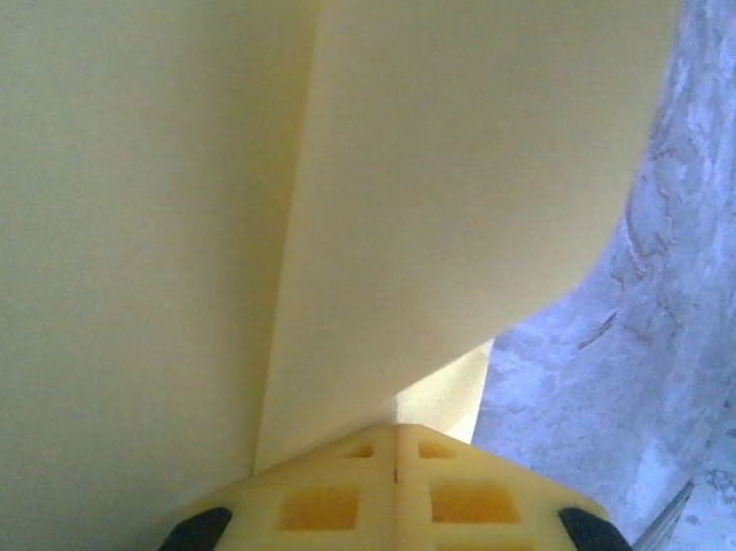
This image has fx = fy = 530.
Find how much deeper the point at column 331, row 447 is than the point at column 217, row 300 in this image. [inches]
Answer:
1.0 inches
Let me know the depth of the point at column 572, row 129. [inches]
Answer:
3.7 inches
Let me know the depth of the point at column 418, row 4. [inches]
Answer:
2.3 inches
